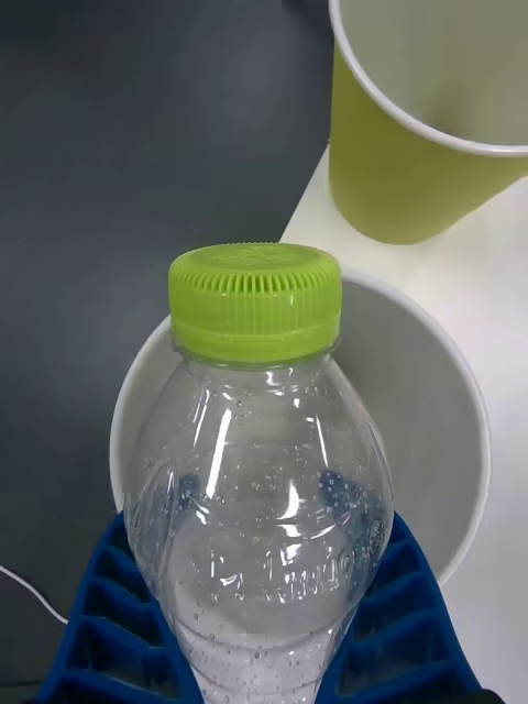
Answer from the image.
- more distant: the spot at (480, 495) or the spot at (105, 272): spot at (105, 272)
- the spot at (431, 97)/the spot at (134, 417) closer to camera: spot at (134, 417)
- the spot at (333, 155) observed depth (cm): 38.9
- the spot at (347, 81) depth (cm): 26.8
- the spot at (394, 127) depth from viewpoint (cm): 25.7
